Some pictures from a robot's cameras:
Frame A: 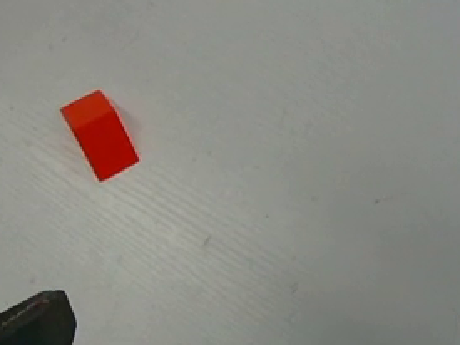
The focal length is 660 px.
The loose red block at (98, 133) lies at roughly 352 mm from the camera.
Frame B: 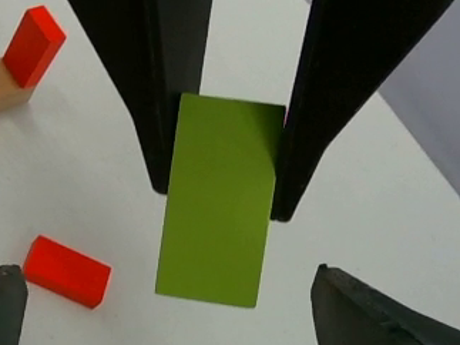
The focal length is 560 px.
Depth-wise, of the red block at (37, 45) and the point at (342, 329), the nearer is the point at (342, 329).
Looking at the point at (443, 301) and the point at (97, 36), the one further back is the point at (443, 301).
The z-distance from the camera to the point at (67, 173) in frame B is 365 mm.
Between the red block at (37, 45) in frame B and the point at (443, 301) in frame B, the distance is 430 mm.
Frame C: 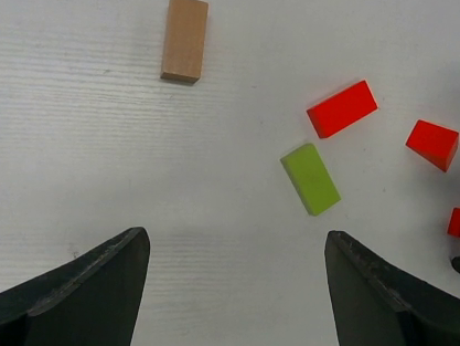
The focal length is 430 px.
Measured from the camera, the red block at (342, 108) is 323 mm away.
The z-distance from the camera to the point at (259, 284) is 326 mm.
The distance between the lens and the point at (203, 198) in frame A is 363 mm.
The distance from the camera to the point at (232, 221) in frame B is 133 mm.
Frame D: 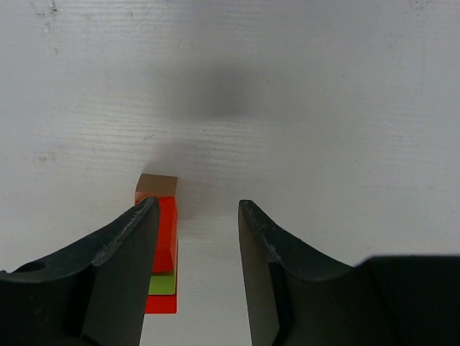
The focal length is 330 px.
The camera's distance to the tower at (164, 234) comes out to 173 mm.
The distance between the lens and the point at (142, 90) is 193 mm.
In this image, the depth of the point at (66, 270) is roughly 68 mm.
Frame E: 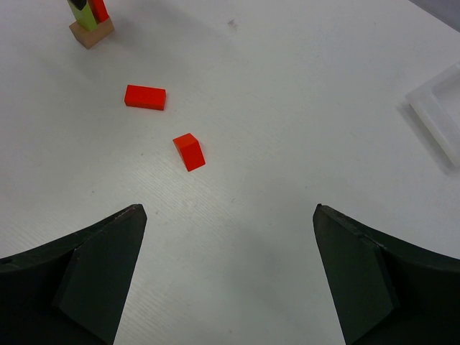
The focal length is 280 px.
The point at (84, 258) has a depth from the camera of 88 mm.
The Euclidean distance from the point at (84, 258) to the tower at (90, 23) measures 378 mm.
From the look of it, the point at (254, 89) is 402 mm from the camera.
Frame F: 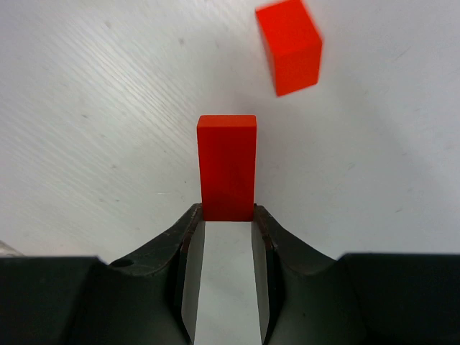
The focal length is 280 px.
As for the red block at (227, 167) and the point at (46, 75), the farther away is the point at (46, 75).
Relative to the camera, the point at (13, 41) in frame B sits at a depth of 329 mm.
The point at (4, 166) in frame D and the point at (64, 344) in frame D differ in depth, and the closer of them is the point at (64, 344) in frame D.
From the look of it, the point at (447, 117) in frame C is 359 mm from the camera.
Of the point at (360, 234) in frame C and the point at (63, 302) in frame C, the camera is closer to the point at (63, 302) in frame C.
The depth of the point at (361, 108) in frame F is 166 mm.
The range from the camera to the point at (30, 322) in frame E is 67 mm.
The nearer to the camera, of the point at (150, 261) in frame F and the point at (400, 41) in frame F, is the point at (150, 261) in frame F.
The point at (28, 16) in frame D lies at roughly 169 mm from the camera.
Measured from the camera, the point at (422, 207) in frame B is 595 mm away.
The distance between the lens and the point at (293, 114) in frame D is 208 mm.
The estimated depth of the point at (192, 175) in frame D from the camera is 221 mm.
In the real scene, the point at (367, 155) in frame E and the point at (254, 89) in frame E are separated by 182 mm, point to point.
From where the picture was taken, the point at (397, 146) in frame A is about 378 mm away.
